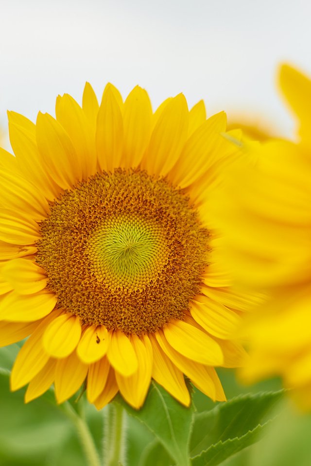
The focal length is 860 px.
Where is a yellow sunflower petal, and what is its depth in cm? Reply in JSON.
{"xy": [109, 133], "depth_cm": 49.8}
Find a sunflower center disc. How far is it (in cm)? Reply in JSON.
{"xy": [124, 251], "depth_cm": 49.7}
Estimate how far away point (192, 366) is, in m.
0.464
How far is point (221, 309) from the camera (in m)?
0.480
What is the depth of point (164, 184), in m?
0.522
